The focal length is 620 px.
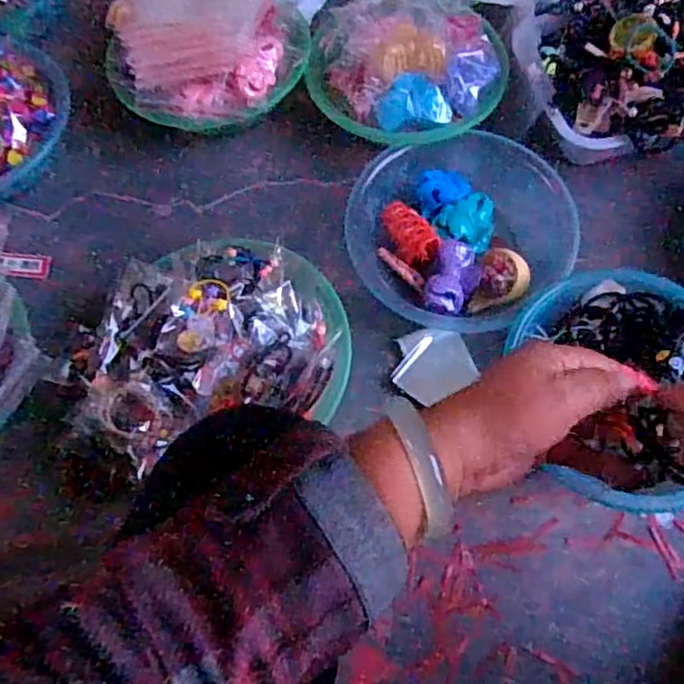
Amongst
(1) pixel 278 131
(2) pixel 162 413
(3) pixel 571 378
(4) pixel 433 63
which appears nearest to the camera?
(3) pixel 571 378

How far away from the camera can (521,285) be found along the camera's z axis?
647 mm

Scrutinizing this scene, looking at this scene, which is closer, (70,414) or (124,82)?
(70,414)

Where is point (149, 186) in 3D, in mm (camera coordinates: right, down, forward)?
(-228, -187, 754)

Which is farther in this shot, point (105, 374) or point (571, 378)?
point (105, 374)

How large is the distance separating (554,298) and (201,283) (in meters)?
0.34

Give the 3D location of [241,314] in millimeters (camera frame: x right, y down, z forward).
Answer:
(-89, -26, 575)

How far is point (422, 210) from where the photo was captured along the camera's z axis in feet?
2.21

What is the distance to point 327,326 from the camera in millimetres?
605

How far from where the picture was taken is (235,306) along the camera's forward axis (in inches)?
22.64

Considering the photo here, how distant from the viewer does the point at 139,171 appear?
755 millimetres

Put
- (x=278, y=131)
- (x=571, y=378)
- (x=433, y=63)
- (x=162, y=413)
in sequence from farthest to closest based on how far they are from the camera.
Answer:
1. (x=278, y=131)
2. (x=433, y=63)
3. (x=162, y=413)
4. (x=571, y=378)

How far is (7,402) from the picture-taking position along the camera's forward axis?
1.970 ft

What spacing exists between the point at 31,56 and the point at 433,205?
0.50m

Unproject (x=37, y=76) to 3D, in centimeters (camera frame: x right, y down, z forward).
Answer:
(-35.0, -30.9, 73.4)

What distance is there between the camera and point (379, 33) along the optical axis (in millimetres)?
718

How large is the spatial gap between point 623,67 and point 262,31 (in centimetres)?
41.6

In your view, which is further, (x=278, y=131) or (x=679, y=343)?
(x=278, y=131)

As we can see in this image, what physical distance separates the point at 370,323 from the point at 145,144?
34.9 cm

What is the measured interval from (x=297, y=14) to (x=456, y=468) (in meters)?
0.67

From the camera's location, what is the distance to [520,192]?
2.270 feet

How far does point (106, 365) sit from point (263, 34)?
1.367ft

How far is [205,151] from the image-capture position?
744 mm
